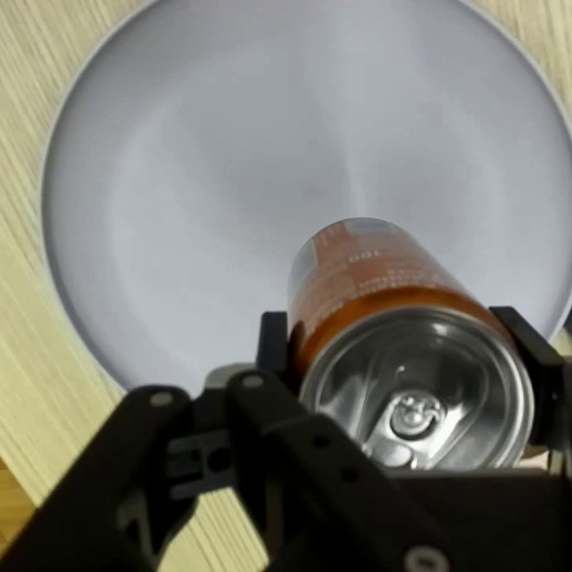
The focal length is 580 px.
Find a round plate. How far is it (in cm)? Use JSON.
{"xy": [267, 117], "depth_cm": 27.0}
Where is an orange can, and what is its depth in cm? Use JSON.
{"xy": [408, 368], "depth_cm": 13.7}
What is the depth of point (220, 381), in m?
0.129
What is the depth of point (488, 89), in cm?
25.2
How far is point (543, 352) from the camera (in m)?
0.140
